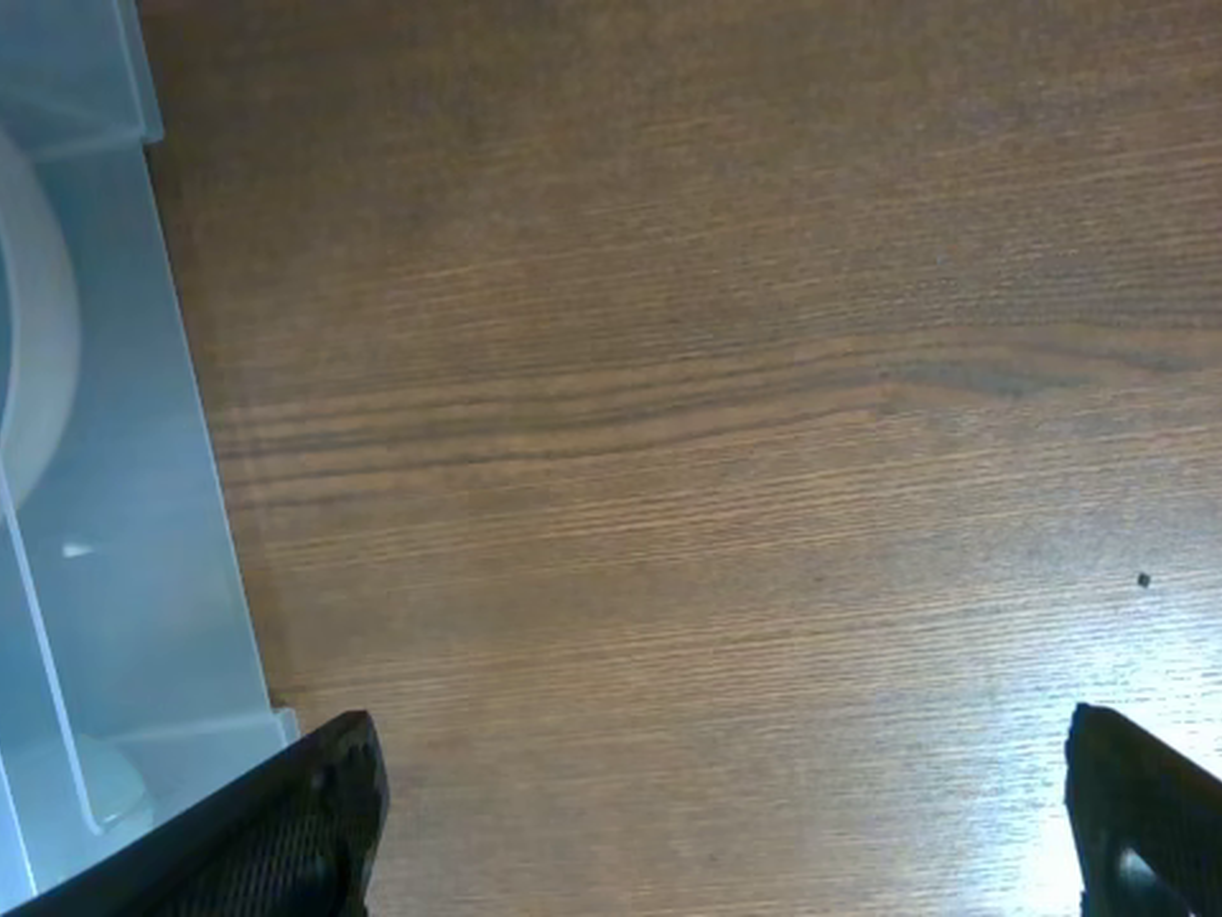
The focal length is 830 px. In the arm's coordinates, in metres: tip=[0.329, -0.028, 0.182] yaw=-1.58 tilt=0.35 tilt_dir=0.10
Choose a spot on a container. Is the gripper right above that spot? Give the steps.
Container: pixel (87, 711)
Where the gripper would land: (730, 512)
Offset right in the image ≈ -0.237 m
Offset up in the image ≈ -0.077 m
Image right, in the arm's axes = (cos(yaw), sin(yaw)) = (cos(-1.58), sin(-1.58)) = (-0.009, -1.000)
Image up, in the arm's axes = (-sin(yaw), cos(yaw)) = (1.000, -0.009)
Move = offset right · image right + offset up · image up = -0.237 · (-0.009, -1.000) + (-0.077) · (1.000, -0.009) = (-0.075, 0.238) m
Goal = tip + move = (0.329, -0.028) + (-0.075, 0.238) = (0.254, 0.210) m
Length of the move = √((-0.075)² + 0.238²) = 0.250 m
Lined up (within 0.02 m)? 0.250 ≥ 0.02, so no
